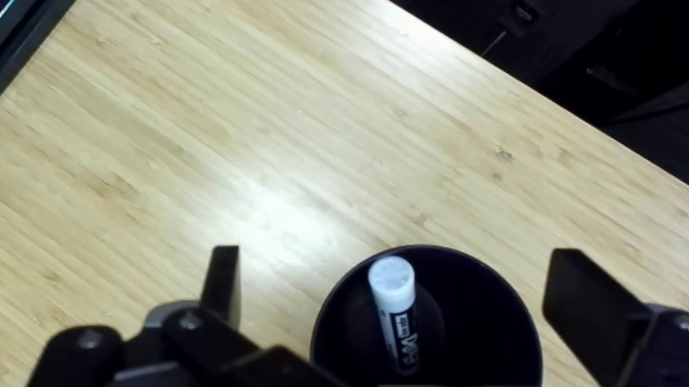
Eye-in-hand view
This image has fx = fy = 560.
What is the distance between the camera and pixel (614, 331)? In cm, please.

13

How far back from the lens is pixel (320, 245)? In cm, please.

34

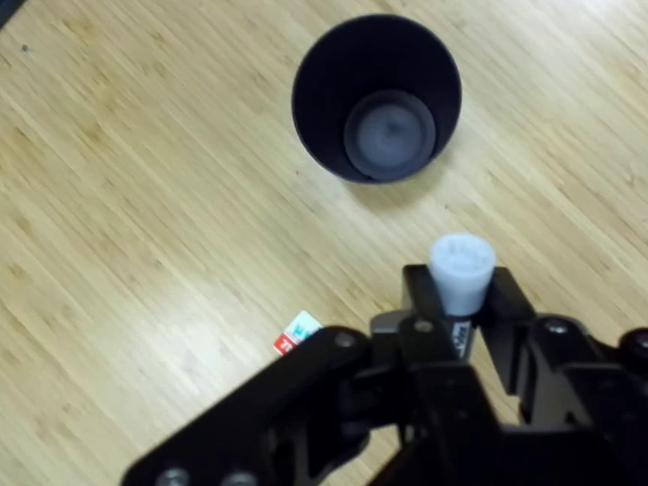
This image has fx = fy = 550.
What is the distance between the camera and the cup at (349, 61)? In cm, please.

34

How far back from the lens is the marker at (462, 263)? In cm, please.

16

